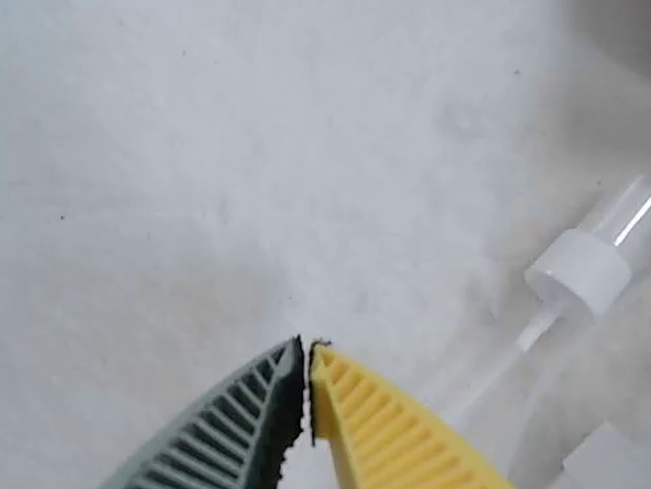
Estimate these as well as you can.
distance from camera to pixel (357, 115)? 18.9 centimetres.
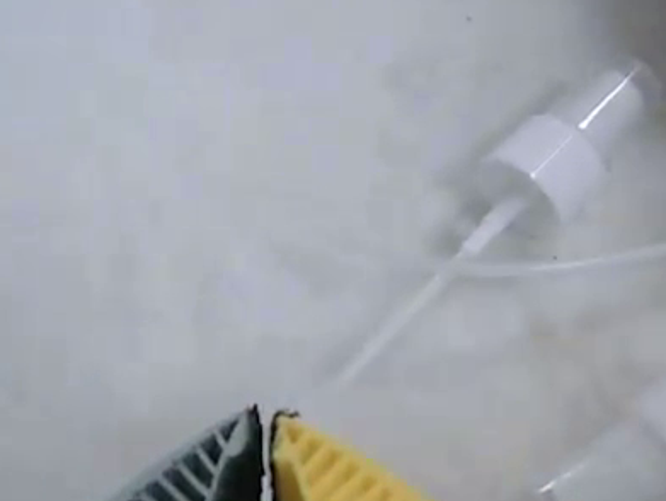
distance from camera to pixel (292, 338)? 19.3 centimetres.
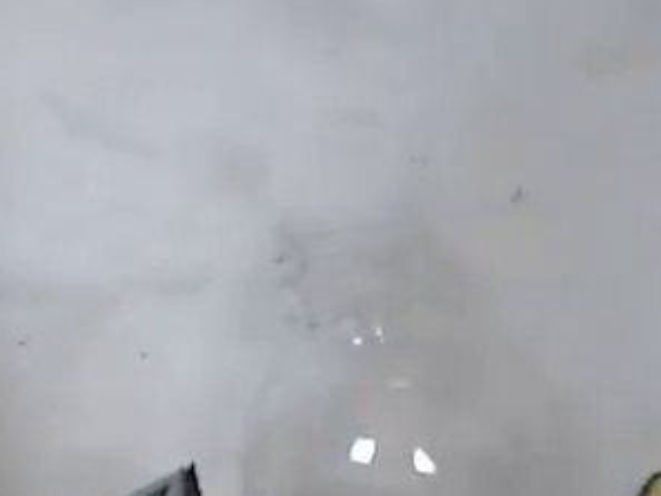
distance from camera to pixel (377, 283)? 15.0 centimetres.
